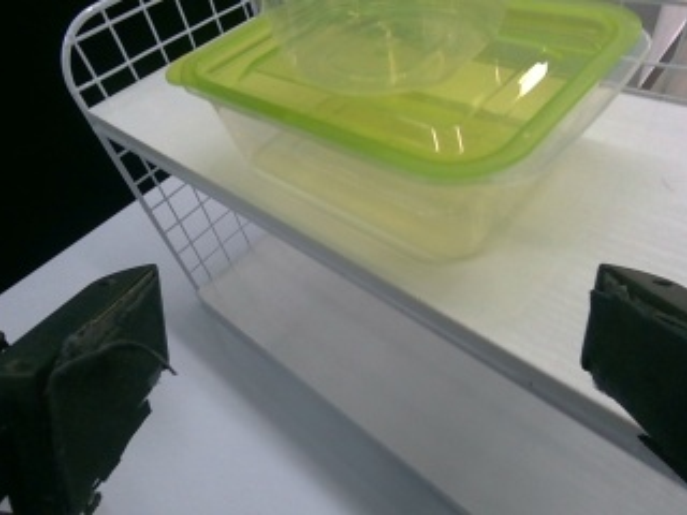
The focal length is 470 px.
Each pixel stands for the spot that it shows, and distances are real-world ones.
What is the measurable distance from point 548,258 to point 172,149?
0.627 ft

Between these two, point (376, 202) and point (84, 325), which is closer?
point (84, 325)

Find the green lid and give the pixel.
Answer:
(439, 97)

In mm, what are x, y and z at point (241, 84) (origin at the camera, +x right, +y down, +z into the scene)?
(-40, -68, 183)

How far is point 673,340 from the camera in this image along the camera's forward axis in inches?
2.85

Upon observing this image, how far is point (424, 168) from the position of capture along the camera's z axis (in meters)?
0.121

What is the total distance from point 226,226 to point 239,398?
0.204 meters

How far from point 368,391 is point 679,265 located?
0.745ft

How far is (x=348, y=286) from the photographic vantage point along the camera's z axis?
40.2 cm

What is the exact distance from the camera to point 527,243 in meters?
0.162

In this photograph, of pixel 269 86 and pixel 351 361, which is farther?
pixel 351 361

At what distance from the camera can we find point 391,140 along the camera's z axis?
0.132m

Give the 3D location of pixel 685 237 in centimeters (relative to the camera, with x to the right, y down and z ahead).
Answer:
(11.3, -0.7, 15.5)

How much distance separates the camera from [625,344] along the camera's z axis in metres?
0.083

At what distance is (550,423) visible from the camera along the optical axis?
0.984 feet

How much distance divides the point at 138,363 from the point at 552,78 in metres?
0.148

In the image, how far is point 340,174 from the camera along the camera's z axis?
0.666ft

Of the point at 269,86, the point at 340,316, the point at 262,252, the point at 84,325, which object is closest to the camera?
the point at 84,325
